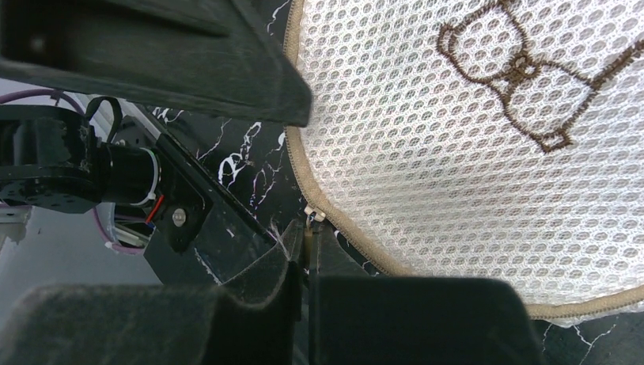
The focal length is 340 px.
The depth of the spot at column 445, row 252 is 0.139 metres.
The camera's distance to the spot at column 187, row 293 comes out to 0.033 metres.
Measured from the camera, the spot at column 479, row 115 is 0.132 metres away.
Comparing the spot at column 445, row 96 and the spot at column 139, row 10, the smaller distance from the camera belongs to the spot at column 139, row 10.
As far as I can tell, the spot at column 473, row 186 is 0.134 metres from the camera.
